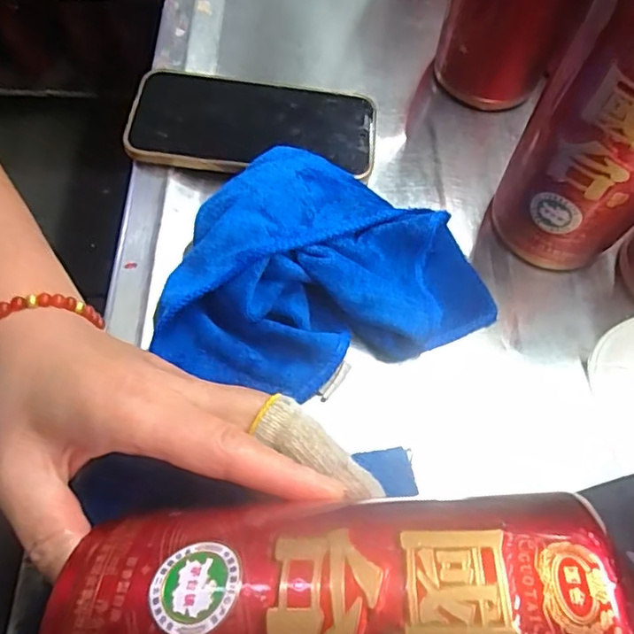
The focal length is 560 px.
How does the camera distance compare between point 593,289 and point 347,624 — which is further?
point 593,289

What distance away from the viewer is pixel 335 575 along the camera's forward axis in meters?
0.158

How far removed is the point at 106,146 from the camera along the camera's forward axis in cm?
120.8

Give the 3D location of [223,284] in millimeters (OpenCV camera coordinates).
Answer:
(-49, -17, 295)

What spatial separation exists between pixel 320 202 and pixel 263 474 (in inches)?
6.35

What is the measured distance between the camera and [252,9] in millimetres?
445

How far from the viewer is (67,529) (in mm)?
199

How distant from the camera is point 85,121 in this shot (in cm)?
117.7

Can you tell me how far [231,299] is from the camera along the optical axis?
299 millimetres

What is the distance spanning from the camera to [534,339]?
33.3 centimetres

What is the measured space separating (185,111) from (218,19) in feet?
0.365

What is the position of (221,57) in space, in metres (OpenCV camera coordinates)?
(-0.070, -0.190, 0.413)

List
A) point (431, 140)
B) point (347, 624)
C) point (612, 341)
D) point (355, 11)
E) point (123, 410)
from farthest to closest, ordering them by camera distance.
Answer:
point (355, 11), point (431, 140), point (612, 341), point (123, 410), point (347, 624)

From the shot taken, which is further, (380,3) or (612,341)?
(380,3)

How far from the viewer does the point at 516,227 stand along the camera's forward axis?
0.335 m

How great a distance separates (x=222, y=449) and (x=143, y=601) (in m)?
0.054

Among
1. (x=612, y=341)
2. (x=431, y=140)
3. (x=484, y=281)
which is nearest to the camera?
(x=612, y=341)

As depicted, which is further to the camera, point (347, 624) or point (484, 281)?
point (484, 281)

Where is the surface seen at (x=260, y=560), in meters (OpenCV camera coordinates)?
(-0.017, 0.072, 0.167)

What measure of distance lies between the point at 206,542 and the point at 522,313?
0.240 meters

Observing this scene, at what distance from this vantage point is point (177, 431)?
0.664 ft

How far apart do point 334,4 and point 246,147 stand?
188 millimetres

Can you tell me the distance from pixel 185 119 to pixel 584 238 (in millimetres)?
256
